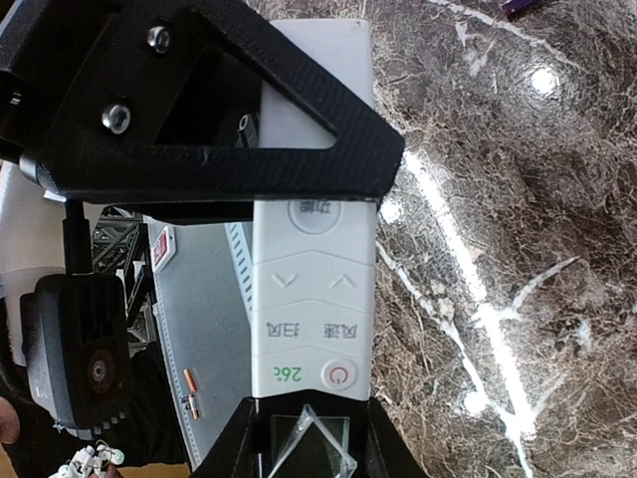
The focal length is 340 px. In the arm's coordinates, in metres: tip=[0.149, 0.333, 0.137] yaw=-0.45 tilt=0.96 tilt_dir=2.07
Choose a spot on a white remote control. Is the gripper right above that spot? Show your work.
White remote control: at (313, 244)
Where the gripper would land: (477, 336)
Error right in the image ~ 0.017 m, after correcting for the viewing angle (in raw pixels, the point is left of the landing spot)
Error up in the image ~ 0.050 m
Image right, in the arm's axes = (cos(yaw), sin(yaw)) = (cos(-0.45), sin(-0.45)) = (0.900, -0.435)
Image up, in the arm's axes = (-sin(yaw), cos(yaw)) = (0.435, 0.900)
Move = error right * image right + error up * image up = 0.017 * (0.900, -0.435) + 0.050 * (0.435, 0.900) = (0.037, 0.038) m
Goal = tip + move = (0.149, 0.333) + (0.037, 0.038) = (0.186, 0.371) m
Distance to move = sqrt(0.037**2 + 0.038**2) = 0.053 m
Lined up (within 0.02 m)? 0.053 >= 0.02, so no
